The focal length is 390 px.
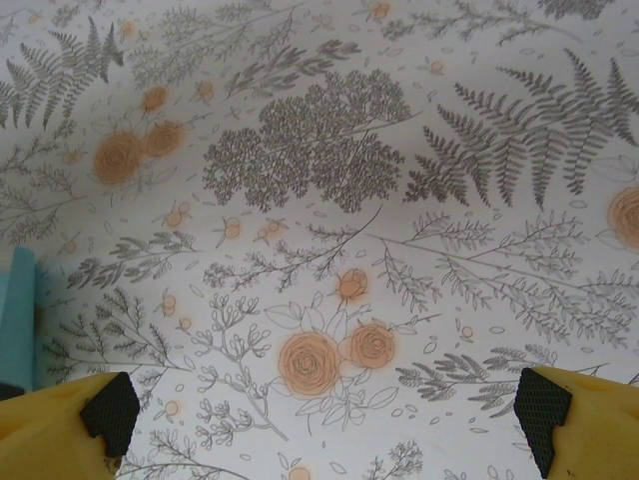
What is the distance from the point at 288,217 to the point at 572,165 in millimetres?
183

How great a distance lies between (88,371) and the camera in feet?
0.896

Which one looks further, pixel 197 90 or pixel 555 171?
pixel 197 90

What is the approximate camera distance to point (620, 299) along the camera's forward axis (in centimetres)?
21.7

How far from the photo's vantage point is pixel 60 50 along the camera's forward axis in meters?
0.349

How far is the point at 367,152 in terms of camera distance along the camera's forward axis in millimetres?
267

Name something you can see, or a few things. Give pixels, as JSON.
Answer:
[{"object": "blue paper", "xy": [15, 320]}]

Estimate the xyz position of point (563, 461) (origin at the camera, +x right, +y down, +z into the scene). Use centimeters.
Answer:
(4.9, 4.5, 7.8)

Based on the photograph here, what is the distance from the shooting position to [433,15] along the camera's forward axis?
0.922 ft

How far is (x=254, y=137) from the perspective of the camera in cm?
28.8

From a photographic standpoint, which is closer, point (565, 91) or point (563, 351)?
point (563, 351)

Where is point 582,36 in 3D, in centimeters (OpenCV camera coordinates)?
(17.2, -13.4, 25.5)

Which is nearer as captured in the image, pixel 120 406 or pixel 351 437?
pixel 120 406

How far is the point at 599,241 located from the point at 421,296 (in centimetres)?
10.8

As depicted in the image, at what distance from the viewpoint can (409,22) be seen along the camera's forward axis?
283mm

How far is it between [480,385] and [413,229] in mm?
99

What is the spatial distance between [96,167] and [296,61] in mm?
180

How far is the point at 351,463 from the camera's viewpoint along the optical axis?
0.226 metres
